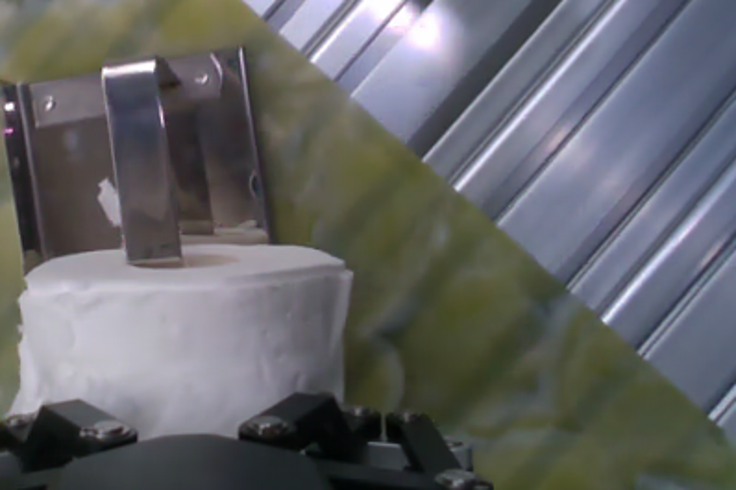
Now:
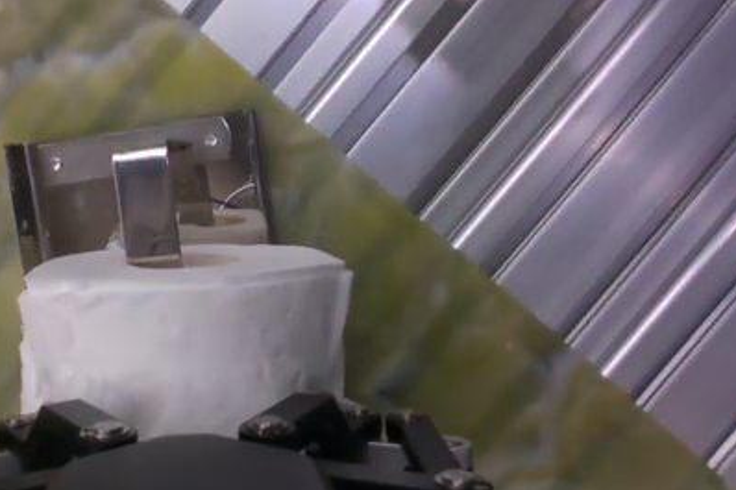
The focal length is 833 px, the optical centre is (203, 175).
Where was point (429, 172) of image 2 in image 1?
[432, 115]
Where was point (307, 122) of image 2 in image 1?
[312, 63]
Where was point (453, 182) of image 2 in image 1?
[456, 124]
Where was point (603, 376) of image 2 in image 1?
[604, 323]
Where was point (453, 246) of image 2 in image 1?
[455, 188]
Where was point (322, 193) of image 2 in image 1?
[325, 132]
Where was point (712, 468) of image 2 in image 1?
[713, 420]
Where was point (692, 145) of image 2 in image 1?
[692, 93]
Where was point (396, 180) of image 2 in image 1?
[399, 121]
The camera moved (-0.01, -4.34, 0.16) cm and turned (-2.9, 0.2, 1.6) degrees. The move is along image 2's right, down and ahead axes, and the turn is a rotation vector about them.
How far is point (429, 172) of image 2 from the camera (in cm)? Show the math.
Same point in image 1: (432, 115)
Lens distortion: small
Corrected for the turn = (432, 115) rotated by (2.9, -0.2, -1.6) degrees = (428, 66)
Shift in y = 66 - 172 = -106 px
Pixels from centre = 66 - 175 = -109 px
Depth = (focal length · move down - pixels from centre · move ahead) / shift = (833 · (-4.34) - (-109) · 0.16) / (-106) = (-3615.22 - (-17.44)) / (-106) = -3597.78 / (-106) = 33.9 cm
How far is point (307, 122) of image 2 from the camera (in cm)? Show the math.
Same point in image 1: (312, 63)
Lens distortion: small
Corrected for the turn = (312, 63) rotated by (2.9, -0.2, -1.6) degrees = (306, 17)
Shift in y = 17 - 122 = -105 px
Pixels from centre = 17 - 175 = -158 px
Depth = (focal length · move down - pixels from centre · move ahead) / shift = (833 · (-4.34) - (-158) · 0.16) / (-105) = (-3615.22 - (-25.28)) / (-105) = -3589.94 / (-105) = 34.2 cm
